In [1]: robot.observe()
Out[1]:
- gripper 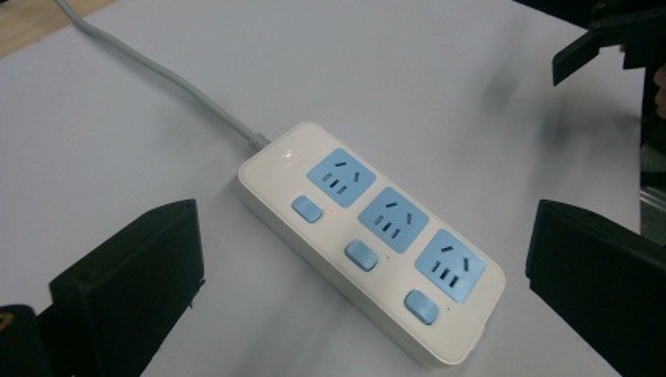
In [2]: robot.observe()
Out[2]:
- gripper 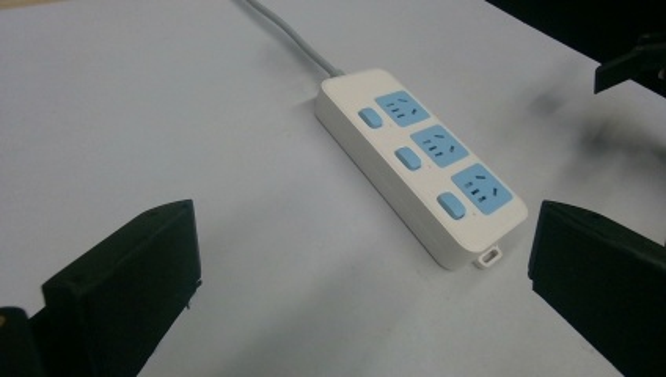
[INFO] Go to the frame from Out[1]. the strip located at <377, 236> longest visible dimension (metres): 0.167
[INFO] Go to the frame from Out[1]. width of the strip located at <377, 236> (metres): 0.074
